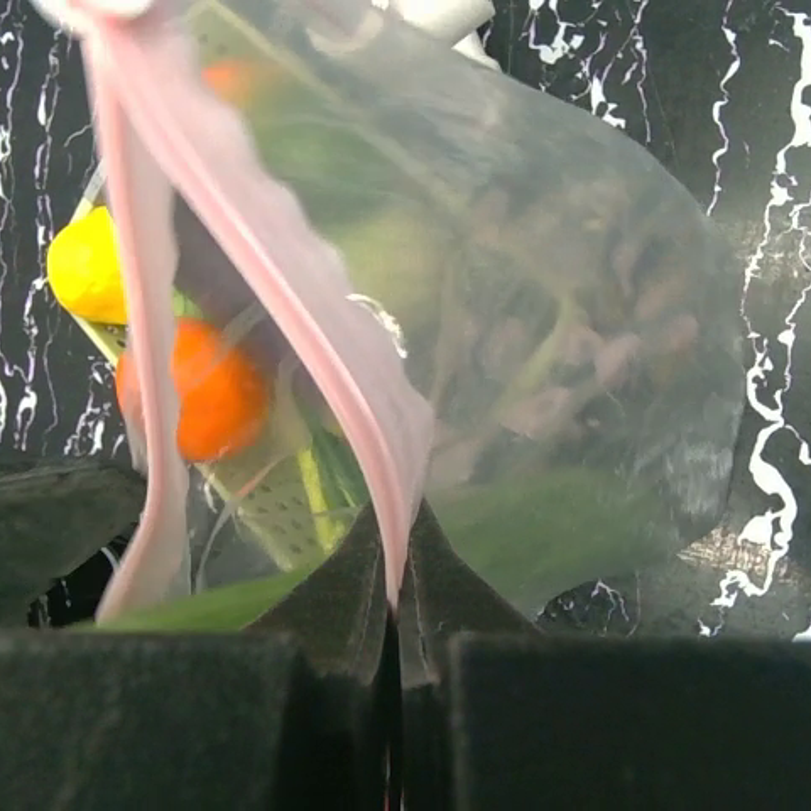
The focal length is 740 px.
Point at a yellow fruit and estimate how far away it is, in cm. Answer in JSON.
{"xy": [83, 261], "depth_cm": 42.2}
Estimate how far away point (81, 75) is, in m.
0.568
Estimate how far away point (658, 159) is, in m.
0.379
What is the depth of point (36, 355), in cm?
61.1
